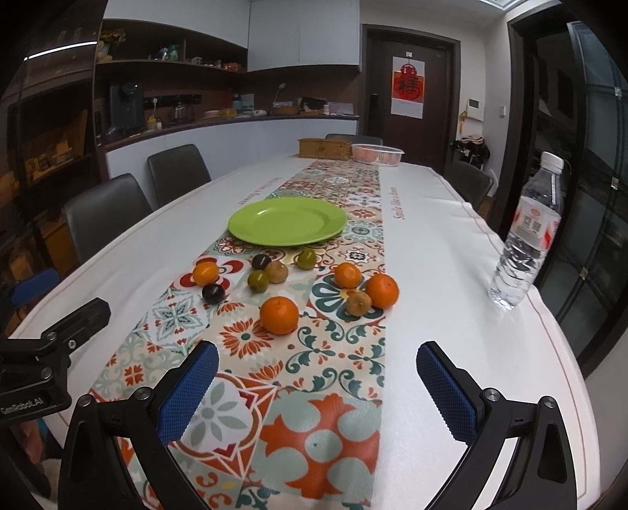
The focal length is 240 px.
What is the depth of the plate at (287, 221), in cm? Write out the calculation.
Physical size ~ 21.9 cm
Opposite edges: (227, 224), (347, 219)
Apparent size = sqrt((347 - 227)**2 + (224 - 219)**2) = 120 px
Depth = focal length * physical size / apparent size = 240 * 21.9 / 120 = 43.8 cm
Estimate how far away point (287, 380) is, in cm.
19.7
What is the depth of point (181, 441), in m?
0.14
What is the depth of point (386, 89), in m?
1.85
